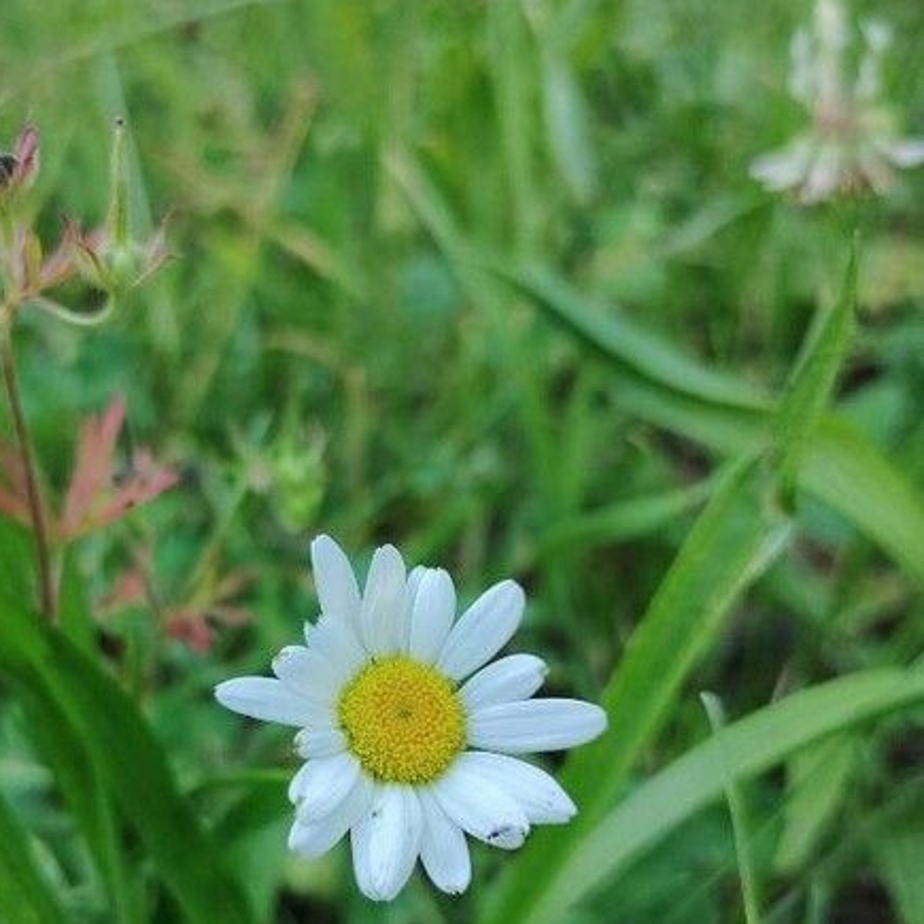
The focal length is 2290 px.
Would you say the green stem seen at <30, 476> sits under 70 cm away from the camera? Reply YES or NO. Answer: YES
